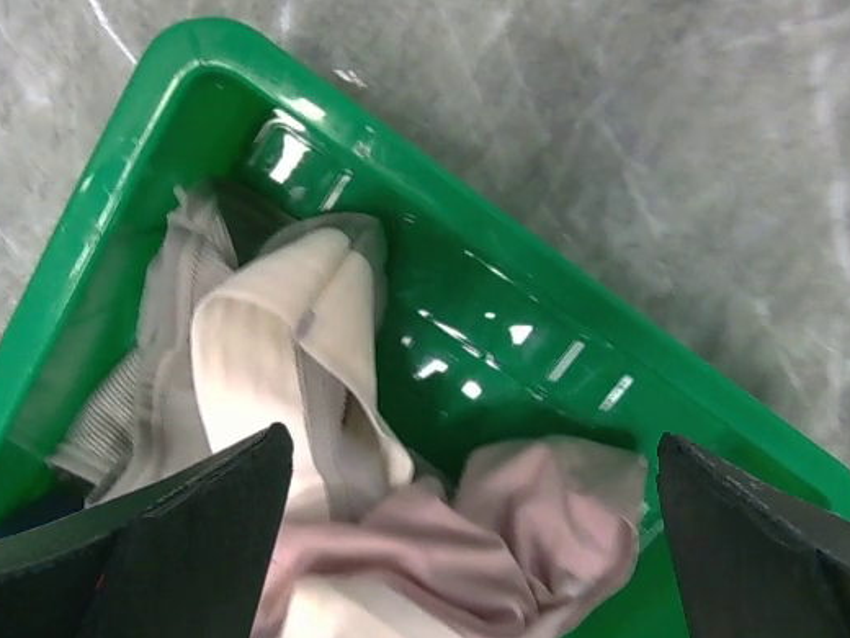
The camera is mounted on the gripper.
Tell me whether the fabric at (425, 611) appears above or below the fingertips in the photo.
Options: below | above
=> below
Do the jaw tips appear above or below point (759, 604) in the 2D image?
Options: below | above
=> above
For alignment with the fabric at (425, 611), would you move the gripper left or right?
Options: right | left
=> left
